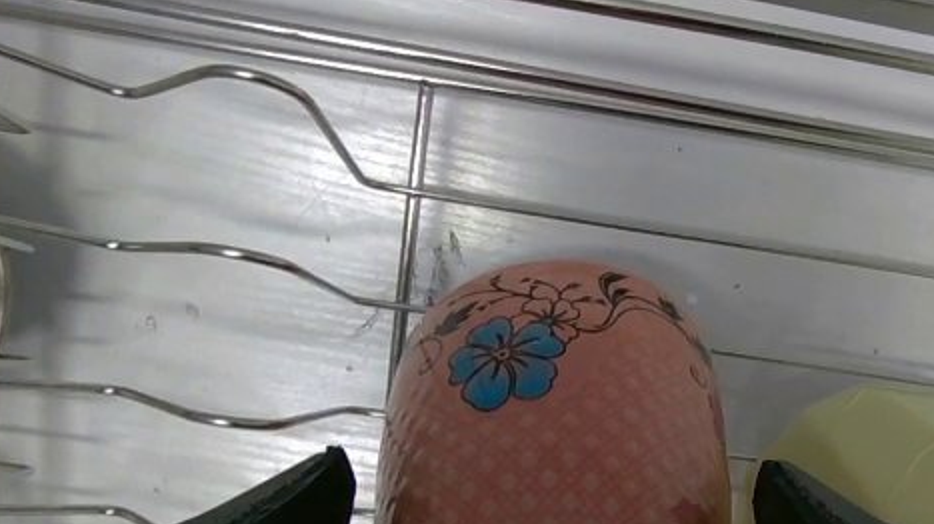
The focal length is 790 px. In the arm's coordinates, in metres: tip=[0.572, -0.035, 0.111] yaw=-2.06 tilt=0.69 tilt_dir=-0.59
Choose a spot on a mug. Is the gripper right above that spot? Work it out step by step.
Mug: at (557, 495)
Where the gripper would land: (552, 474)
Error right in the picture ≈ 0.000 m
Error up in the picture ≈ 0.001 m
Picture right, in the arm's axes = (cos(yaw), sin(yaw)) = (cos(-2.06), sin(-2.06)) = (-0.470, -0.883)
Picture up, in the arm's axes = (-sin(yaw), cos(yaw)) = (0.883, -0.470)
Move = error right × picture right + error up × picture up = 0.000 × (-0.470, -0.883) + 0.001 × (0.883, -0.470) = (0.001, 0.000) m
New position = tip + move = (0.572, -0.035) + (0.001, 0.000) = (0.573, -0.035) m
Distance to move = √(0.001² + 0.000²) = 0.001 m
Lined up (within 0.02 m)? 0.001 < 0.02, so yes
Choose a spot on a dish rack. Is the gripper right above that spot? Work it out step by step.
Dish rack: at (327, 171)
Where the gripper would land: (552, 474)
Error right in the picture ≈ -0.061 m
Error up in the picture ≈ 0.060 m
Picture right, in the arm's axes = (cos(yaw), sin(yaw)) = (cos(-2.06), sin(-2.06)) = (-0.470, -0.883)
Picture up, in the arm's axes = (-sin(yaw), cos(yaw)) = (0.883, -0.470)
Move = error right × picture right + error up × picture up = -0.061 × (-0.470, -0.883) + 0.060 × (0.883, -0.470) = (0.082, 0.026) m
New position = tip + move = (0.572, -0.035) + (0.082, 0.026) = (0.654, -0.009) m
Distance to move = √(0.082² + 0.026²) = 0.086 m
Lined up (within 0.02 m)? 0.086 ≥ 0.02, so no
